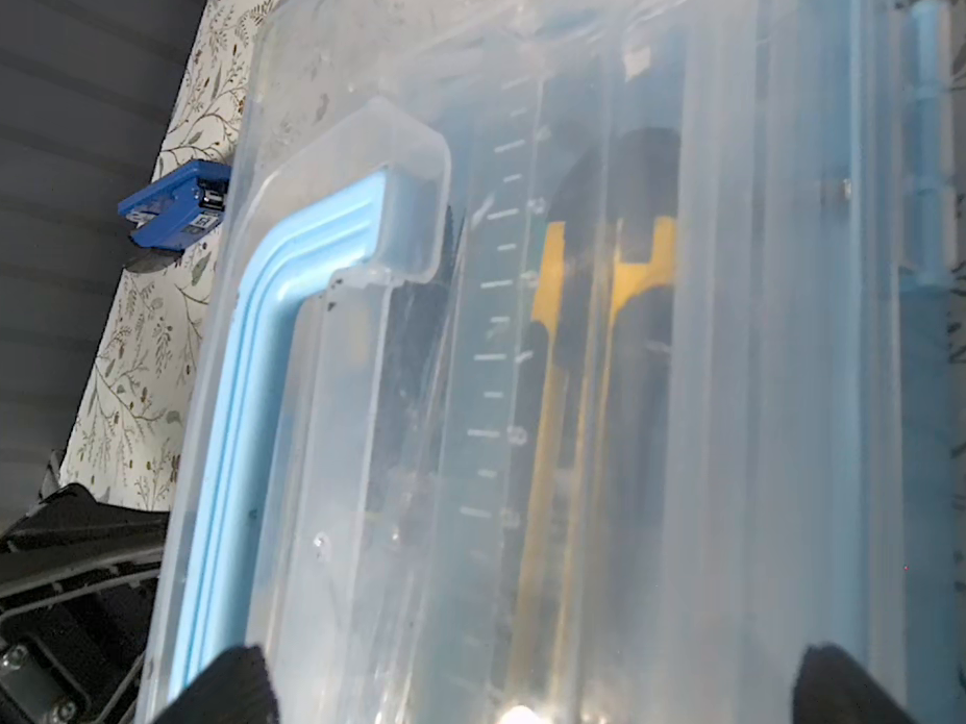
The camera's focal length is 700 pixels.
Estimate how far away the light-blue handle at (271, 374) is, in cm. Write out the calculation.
Real span ≈ 10.4 cm
Endpoints: (168, 684), (331, 195)
Span in pixels = √((331 - 168)² + (684 - 195)²) = 515 px
Depth = focal length × real span / span in pixels = 700 × 10.4 / 515 = 14.1 cm
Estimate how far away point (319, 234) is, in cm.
14.0
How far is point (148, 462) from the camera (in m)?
0.52
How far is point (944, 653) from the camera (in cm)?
15.9
